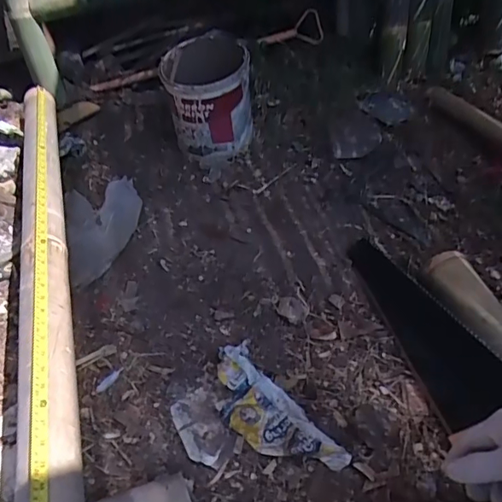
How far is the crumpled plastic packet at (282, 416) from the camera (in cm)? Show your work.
Opposite edges: (221, 347), (337, 471)
True span: about 23.3 cm
Apparent span = sqrt((337 - 221)^2 + (471 - 347)^2) = 170 px
Focal length: about 510 px
Distance = focal length * true span / apparent span = 510 * 23.3 / 170 = 69.9 cm
